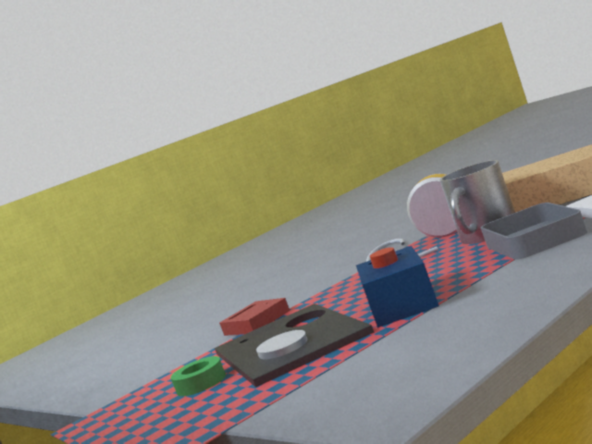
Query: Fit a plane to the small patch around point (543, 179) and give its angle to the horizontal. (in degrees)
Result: 90 deg
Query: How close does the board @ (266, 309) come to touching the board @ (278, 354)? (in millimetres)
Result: 22 mm
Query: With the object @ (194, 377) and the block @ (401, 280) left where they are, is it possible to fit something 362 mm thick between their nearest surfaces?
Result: no
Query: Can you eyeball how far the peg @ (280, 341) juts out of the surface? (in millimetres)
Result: 8 mm
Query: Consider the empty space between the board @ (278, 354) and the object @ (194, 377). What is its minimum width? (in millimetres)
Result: 10 mm
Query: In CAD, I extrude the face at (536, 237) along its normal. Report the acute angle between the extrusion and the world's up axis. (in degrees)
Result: 90 deg
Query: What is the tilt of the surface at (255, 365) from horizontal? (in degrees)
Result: 0 deg
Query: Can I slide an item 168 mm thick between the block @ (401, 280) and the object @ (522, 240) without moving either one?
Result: no
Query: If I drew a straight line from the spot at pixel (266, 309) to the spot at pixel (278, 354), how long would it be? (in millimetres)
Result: 190 mm
